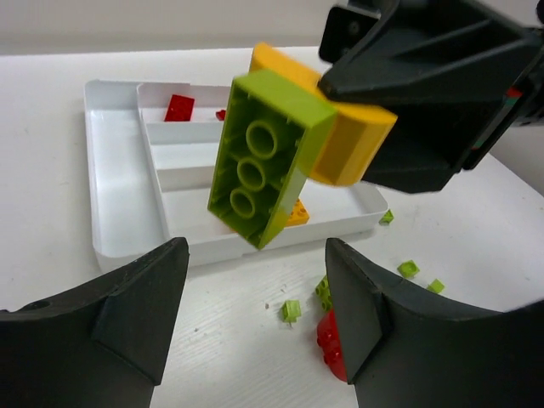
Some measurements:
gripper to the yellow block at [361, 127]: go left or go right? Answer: right
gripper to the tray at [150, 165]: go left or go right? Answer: left
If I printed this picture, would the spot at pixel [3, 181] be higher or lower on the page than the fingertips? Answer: higher
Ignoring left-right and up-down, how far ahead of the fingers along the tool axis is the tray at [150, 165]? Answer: roughly 19.6 centimeters
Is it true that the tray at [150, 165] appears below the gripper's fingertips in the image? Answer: no
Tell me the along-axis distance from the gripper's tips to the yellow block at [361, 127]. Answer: roughly 1.4 centimeters
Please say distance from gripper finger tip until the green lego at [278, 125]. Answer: roughly 5.8 centimeters
